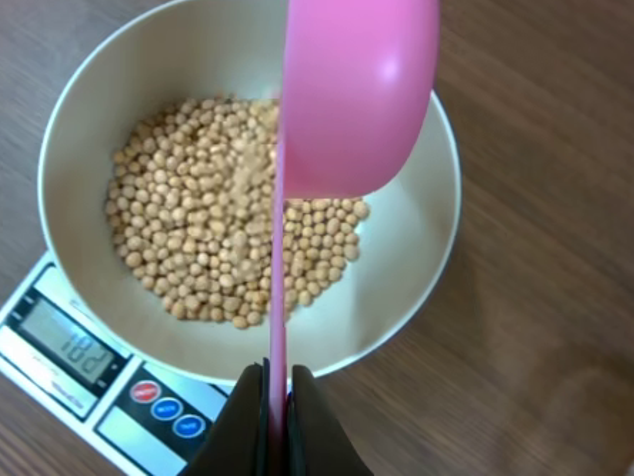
how far forward must the claw go to be level with the scale @ (77, 340)
I need it in inches. Answer in JSON. -> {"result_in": 4.8}
Lateral shift needed to align the end effector with the scale @ (77, 340) (inches)? Answer in JSON. Count left as positive. -> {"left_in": 4.2}
